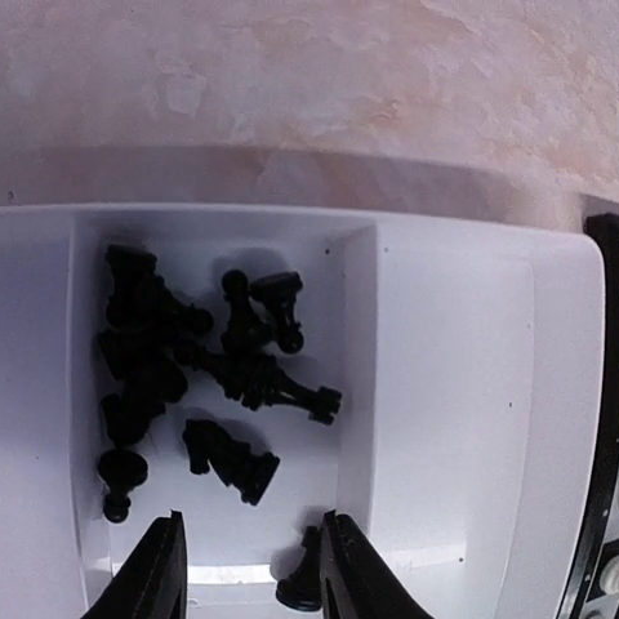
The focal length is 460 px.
<question>Estimate how much forward motion is left before the fingertips draw level with the white tray located at (455, 332). (in meters)</question>
<answer>Roughly 0.067 metres.</answer>
<question>Am I supposed to move up or down in my camera frame to point at the white tray located at (455, 332)?</question>
<answer>Up.</answer>
